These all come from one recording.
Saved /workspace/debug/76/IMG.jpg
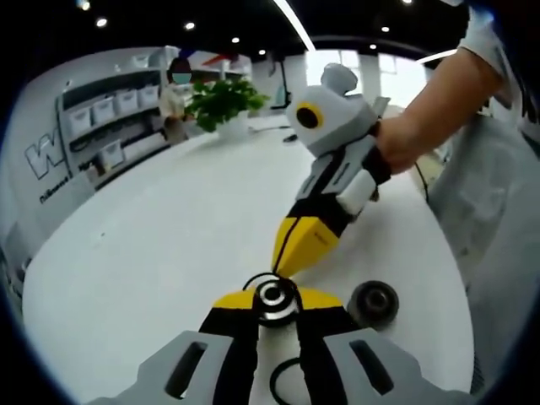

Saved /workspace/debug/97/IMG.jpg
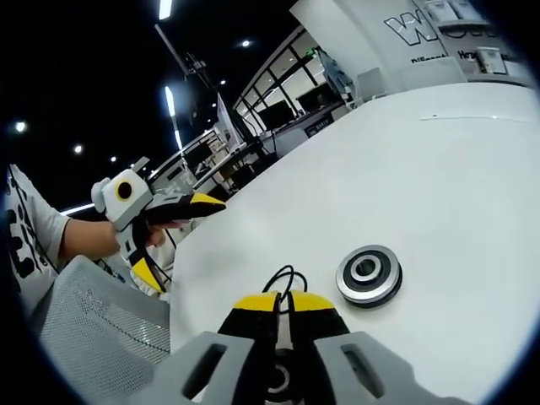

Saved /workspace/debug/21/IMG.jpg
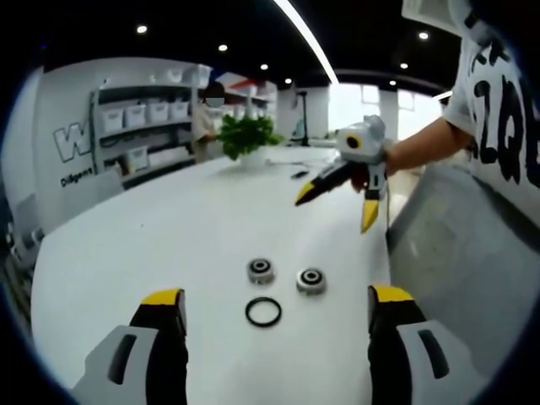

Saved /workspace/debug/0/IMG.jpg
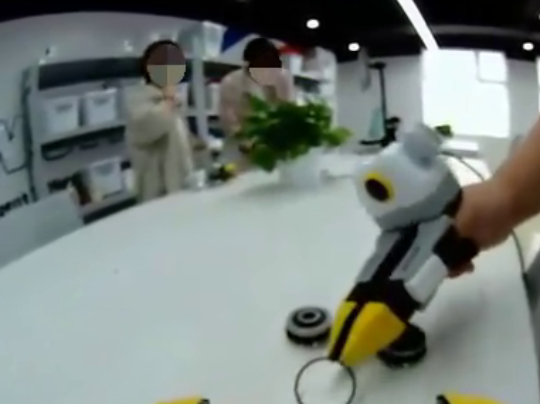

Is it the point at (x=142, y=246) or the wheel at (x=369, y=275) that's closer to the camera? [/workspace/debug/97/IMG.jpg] the wheel at (x=369, y=275)
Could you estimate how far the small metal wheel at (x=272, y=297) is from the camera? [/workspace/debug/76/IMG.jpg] 12.2 cm
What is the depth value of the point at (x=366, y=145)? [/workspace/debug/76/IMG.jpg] 12.9 cm
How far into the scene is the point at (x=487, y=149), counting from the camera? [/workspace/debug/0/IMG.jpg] 377.1 cm
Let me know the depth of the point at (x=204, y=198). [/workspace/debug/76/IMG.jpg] 31.2 cm
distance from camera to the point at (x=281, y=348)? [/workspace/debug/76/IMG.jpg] 10.3 cm
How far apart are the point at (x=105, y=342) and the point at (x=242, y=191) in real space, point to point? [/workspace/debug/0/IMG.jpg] 78.1 cm
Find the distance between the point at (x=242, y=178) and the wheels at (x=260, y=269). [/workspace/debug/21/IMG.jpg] 59.0 cm
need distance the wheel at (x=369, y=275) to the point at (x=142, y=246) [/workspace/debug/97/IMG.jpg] 22.9 cm
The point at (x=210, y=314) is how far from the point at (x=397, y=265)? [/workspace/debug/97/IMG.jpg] 18.5 cm
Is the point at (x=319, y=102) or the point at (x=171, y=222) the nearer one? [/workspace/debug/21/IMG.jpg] the point at (x=171, y=222)
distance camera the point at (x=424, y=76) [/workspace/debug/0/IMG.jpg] 423.6 cm
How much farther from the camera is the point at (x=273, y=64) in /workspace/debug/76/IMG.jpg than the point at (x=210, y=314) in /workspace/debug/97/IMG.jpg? 144.5 cm
